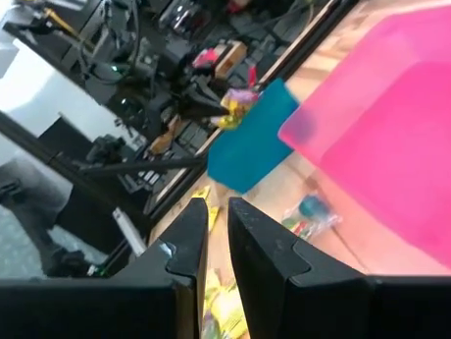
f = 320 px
Please estimate how far the blue bin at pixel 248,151 lies ahead of the gripper tips along its pointing axis.
37.1 centimetres
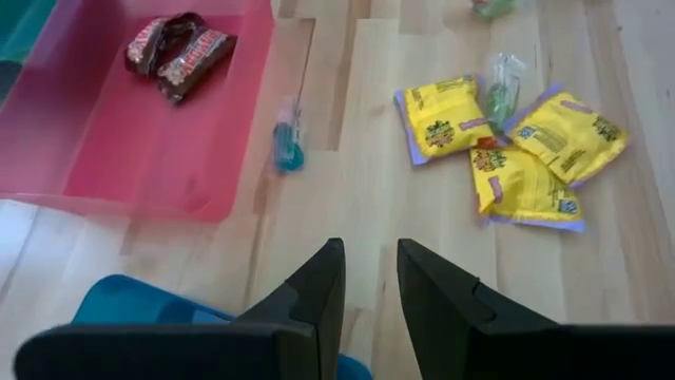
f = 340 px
Please estimate how far the yellow candy packet at pixel 559,130 lies ahead of the gripper tips along its pointing axis.
17.2 centimetres
